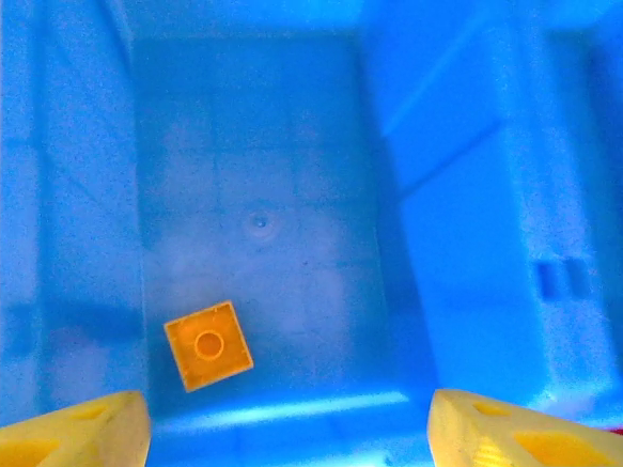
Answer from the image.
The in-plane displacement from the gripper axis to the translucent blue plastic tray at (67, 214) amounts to 2.7 inches left and 1.0 inches up.
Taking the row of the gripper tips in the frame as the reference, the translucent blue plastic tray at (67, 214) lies above it.
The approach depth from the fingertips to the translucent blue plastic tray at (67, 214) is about 2.2 inches.
